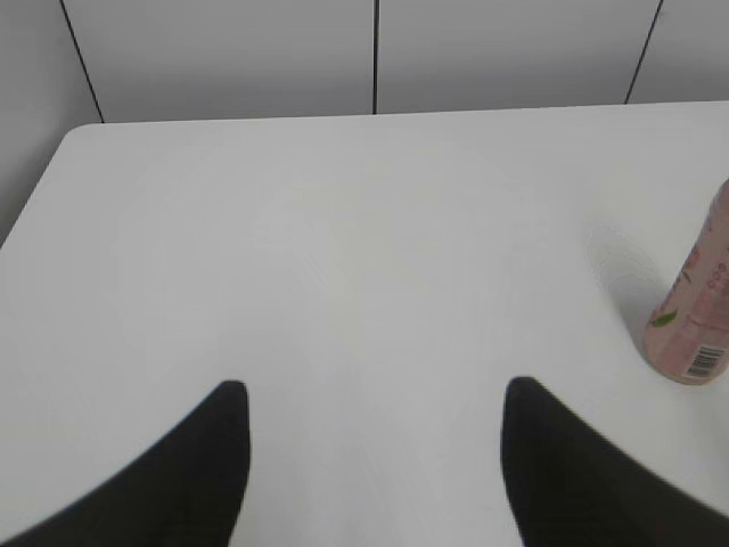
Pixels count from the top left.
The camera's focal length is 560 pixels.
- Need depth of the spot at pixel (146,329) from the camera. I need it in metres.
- ~0.454 metres
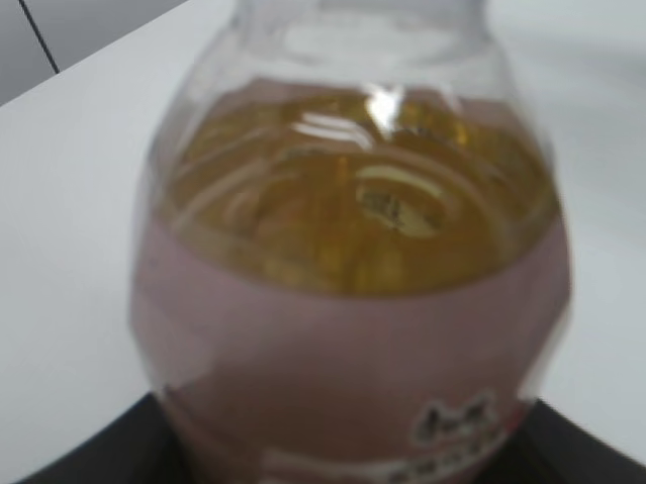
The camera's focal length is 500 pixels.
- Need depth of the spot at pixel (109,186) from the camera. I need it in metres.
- ~0.302 metres
